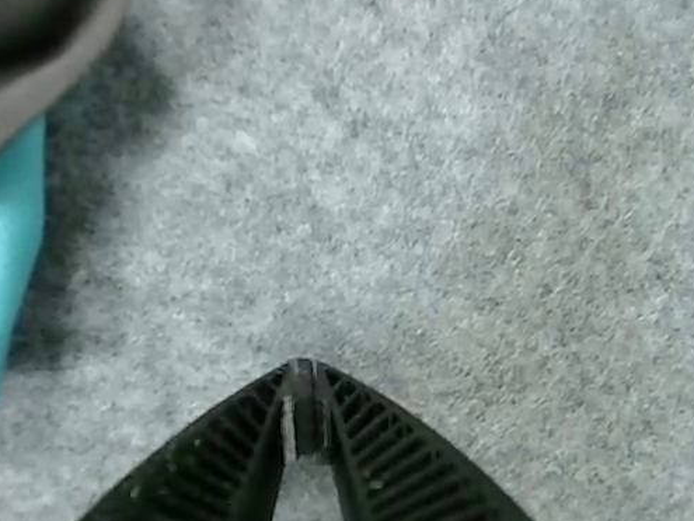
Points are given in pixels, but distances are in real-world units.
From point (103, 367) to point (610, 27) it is 127 mm.
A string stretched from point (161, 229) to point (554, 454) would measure 98 mm.
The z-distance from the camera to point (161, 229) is 121 mm.
